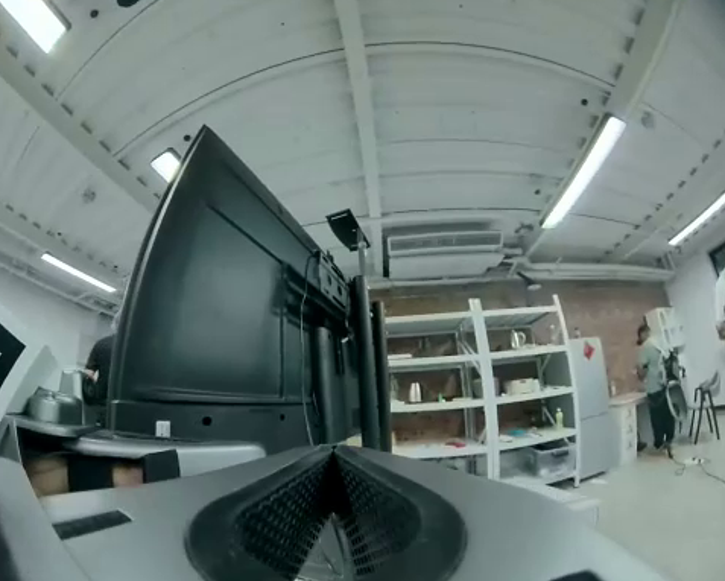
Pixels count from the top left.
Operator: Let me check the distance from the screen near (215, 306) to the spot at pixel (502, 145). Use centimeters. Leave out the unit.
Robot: 231
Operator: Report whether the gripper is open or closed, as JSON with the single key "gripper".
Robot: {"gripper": "closed"}
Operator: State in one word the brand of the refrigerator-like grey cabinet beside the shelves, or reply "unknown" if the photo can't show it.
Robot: Unknown
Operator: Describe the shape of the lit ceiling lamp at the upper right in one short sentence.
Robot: It is a long, narrow, straight bar.
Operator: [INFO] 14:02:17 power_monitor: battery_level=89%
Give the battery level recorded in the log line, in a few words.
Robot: 89%
